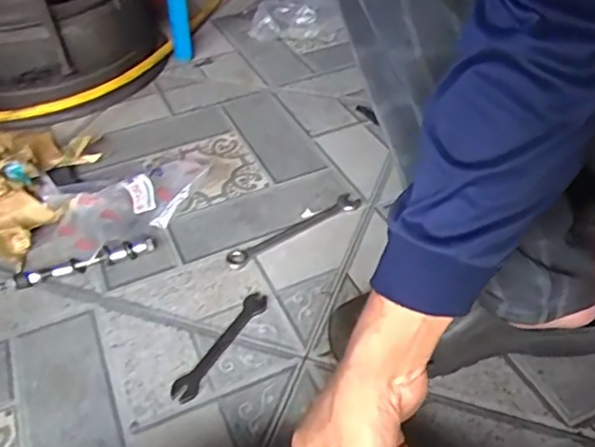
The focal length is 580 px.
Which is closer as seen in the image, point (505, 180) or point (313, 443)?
point (505, 180)

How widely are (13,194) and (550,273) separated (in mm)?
637

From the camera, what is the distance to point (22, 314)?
657 mm

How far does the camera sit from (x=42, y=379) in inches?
23.52

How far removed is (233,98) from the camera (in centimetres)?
98.3

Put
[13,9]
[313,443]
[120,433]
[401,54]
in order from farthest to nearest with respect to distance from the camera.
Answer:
[13,9], [120,433], [401,54], [313,443]

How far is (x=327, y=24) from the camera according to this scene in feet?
3.676

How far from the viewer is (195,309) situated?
64.8 centimetres

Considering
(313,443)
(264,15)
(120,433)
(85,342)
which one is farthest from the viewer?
(264,15)

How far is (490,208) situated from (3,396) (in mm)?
505

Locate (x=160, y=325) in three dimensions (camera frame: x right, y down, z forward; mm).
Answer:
(-150, 112, 636)

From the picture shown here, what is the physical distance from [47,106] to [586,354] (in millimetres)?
857

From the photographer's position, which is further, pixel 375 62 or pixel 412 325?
pixel 375 62

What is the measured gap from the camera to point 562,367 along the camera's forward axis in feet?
1.851

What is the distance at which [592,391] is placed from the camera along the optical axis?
1.789ft

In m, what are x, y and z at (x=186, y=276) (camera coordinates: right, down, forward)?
(-0.132, 0.062, 0.690)

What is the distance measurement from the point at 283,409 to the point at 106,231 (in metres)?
0.318

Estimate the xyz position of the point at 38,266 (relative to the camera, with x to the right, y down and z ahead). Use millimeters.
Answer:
(-318, 53, 716)

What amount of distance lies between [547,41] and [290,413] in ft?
1.277

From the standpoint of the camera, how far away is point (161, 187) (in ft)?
2.537

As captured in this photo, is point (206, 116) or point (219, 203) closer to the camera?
point (219, 203)

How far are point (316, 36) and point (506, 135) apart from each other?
0.842 meters

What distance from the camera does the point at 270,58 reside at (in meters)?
1.054
